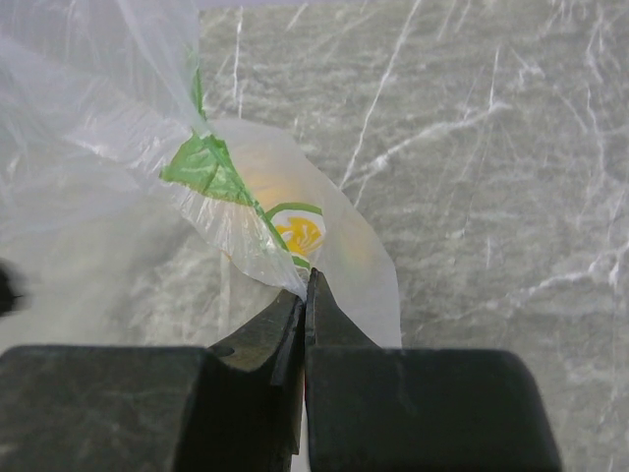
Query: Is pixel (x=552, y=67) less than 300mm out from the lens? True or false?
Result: False
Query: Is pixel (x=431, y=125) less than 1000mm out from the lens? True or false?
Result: True
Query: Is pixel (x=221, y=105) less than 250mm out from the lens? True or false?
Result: False
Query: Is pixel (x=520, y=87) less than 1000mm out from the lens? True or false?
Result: True
